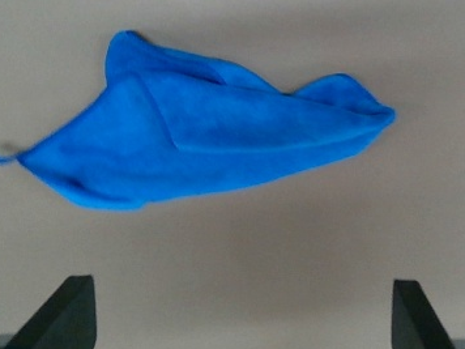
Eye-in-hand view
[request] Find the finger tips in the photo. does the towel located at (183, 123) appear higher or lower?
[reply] higher
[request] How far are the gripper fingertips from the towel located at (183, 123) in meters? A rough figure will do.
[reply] 0.29 m
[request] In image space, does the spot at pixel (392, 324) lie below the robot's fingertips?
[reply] yes
